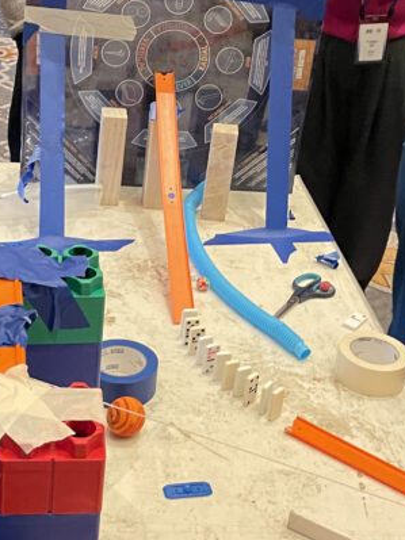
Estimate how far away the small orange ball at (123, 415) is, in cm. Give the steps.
Opposite edges: (126, 396), (126, 440)
True size ≈ 5.8 cm
Apparent size = 440 − 396 = 44 px
Focal length ≈ 980 px
Distance = focal length × true size / apparent size = 980 × 5.8 / 44 = 129.2 cm
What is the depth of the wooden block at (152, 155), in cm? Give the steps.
Opposite edges: (152, 102), (152, 209)
True size ≈ 20.9 cm
Apparent size = 209 − 102 = 107 px
Distance = focal length × true size / apparent size = 980 × 20.9 / 107 = 191.4 cm
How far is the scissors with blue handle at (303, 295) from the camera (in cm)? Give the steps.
Opposite edges: (273, 315), (335, 288)
True size ≈ 11.7 cm
Apparent size = √((335 − 273)² + (315 − 288)²) = 68 px
Distance = focal length × true size / apparent size = 980 × 11.7 / 68 = 168.6 cm
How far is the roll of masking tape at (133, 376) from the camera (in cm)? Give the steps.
Opposite edges: (112, 339), (112, 402)
True size ≈ 8.8 cm
Apparent size = 402 − 339 = 63 px
Distance = focal length × true size / apparent size = 980 × 8.8 / 63 = 136.9 cm
